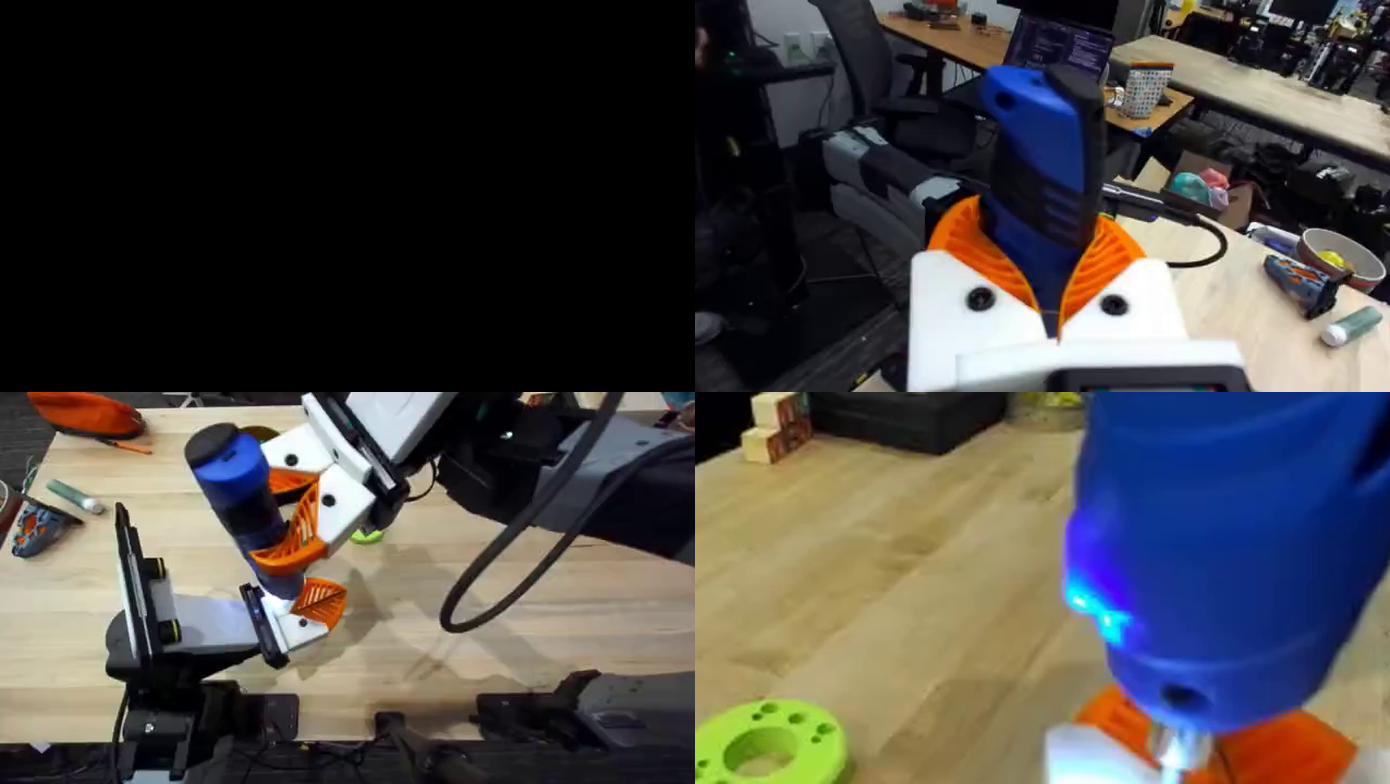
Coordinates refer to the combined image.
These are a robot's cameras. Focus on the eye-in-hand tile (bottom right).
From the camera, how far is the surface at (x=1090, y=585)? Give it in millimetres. 96
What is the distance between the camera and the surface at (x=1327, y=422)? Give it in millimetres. 94
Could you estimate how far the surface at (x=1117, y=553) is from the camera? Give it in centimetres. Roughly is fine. 11
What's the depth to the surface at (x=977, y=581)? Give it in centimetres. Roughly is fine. 56
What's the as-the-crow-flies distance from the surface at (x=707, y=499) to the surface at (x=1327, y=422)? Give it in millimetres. 677
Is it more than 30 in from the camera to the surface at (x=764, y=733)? no
